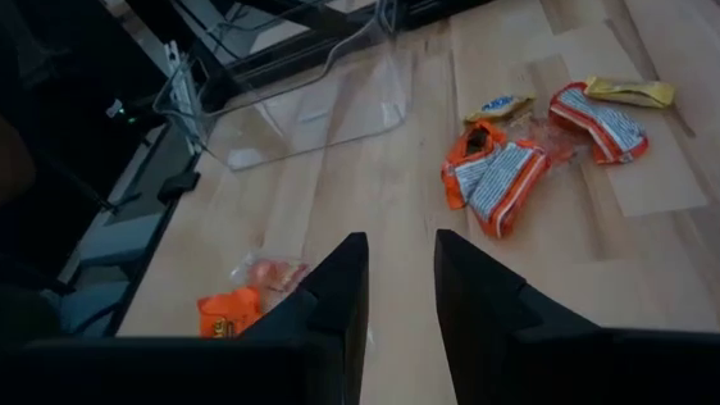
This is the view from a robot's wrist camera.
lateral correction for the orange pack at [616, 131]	Right.
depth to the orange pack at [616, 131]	10.6 in.
